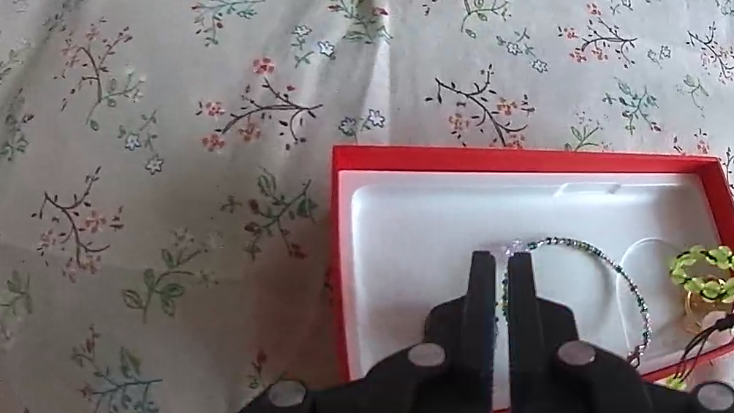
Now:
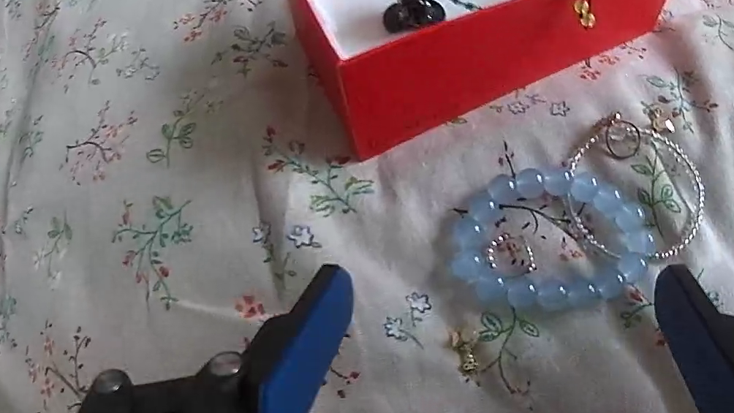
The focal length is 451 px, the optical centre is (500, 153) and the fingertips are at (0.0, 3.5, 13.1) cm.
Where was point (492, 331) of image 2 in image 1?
out of view
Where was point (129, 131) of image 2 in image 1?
[110, 239]
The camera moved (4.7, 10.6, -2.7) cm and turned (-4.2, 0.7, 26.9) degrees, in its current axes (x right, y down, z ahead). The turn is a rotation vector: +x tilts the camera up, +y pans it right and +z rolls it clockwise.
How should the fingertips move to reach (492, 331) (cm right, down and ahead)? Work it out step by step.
In image 1: out of view, so can't triangulate
Depth by eye ≈ 14.6 cm
Right of the camera ≈ -0.3 cm
Down from the camera ≈ 6.1 cm
Offset = (right, down, depth) - fingertips = (-0.3, 6.1, 14.6) - (0.0, 3.5, 13.1) = (-0.3, 2.6, 1.5) cm
Would closing now pinch that exact spot? no
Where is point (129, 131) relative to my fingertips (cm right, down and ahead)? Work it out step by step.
In image 1: (110, 239)
Lens distortion: too large to triangulate
Depth by eye ≈ 16.2 cm
Right of the camera ≈ -17.9 cm
Down from the camera ≈ -1.0 cm
Offset = (right, down, depth) - fingertips = (-17.9, -1.0, 16.2) - (0.0, 3.5, 13.1) = (-17.9, -4.5, 3.1) cm
Would closing now pinch that exact spot? no
